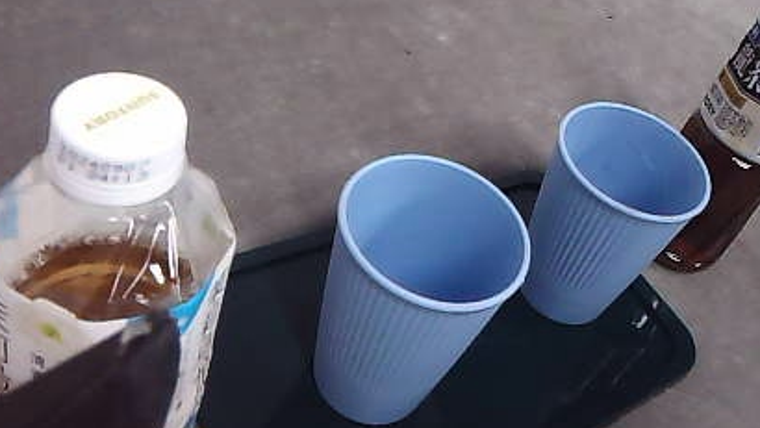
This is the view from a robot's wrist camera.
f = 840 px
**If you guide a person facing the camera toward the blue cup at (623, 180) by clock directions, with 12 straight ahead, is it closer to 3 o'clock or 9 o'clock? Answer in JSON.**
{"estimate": "9 o'clock"}

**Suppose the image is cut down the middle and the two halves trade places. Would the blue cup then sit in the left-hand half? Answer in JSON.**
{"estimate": "yes"}

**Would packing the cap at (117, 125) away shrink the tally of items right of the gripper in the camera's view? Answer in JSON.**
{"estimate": "no"}

